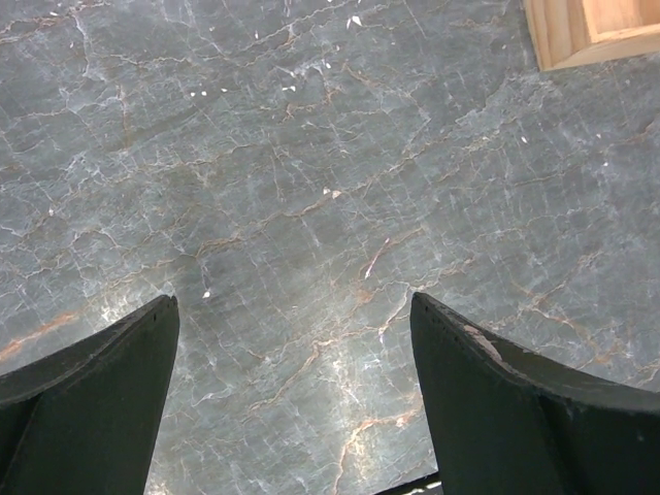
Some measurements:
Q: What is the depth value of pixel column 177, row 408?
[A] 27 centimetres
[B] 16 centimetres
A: A
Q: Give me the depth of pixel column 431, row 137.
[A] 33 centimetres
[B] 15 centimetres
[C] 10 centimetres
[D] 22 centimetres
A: A
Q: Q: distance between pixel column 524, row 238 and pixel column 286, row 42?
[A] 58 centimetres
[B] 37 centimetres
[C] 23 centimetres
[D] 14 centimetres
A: C
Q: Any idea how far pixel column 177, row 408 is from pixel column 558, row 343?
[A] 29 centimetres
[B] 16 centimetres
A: A
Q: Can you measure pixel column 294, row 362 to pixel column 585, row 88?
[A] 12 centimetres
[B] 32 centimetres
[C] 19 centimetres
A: B
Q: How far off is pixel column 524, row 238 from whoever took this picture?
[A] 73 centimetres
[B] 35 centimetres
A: B
